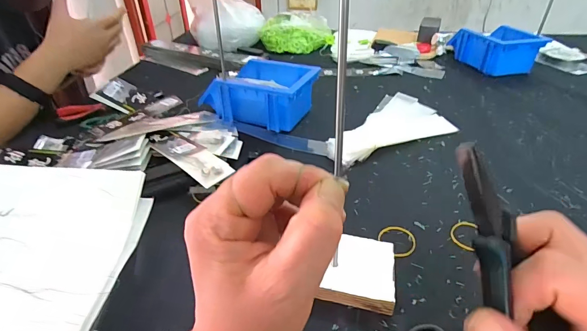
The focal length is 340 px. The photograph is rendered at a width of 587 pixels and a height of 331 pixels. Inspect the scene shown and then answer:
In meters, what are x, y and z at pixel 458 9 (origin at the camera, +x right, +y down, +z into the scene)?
(0.864, -0.814, 1.766)

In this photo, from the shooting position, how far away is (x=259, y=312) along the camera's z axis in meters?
0.134

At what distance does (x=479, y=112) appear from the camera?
61.6cm

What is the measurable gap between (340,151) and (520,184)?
33.6 cm

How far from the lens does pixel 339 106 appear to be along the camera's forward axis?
23.7 cm

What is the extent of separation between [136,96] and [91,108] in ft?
0.386

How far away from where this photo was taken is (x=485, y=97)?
66.7cm

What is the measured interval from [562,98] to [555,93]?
2.3 centimetres

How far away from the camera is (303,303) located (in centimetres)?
13.6

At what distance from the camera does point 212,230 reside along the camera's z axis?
141 millimetres

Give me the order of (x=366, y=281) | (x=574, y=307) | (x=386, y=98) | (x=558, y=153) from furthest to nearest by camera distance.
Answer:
(x=386, y=98), (x=558, y=153), (x=366, y=281), (x=574, y=307)

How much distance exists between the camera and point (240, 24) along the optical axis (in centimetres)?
90.2

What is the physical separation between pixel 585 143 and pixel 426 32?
0.531 m

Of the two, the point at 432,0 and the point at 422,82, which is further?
the point at 432,0

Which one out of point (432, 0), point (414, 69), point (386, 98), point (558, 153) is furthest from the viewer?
point (432, 0)

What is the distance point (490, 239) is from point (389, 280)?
0.187 m

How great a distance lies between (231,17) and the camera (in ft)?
2.929

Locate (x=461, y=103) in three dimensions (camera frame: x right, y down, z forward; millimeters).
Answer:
(325, -120, 650)

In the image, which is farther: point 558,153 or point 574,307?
point 558,153

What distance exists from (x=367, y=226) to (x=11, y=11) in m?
0.865

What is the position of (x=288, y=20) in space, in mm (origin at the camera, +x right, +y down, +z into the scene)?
(-14, -421, 979)

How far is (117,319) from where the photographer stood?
294 millimetres
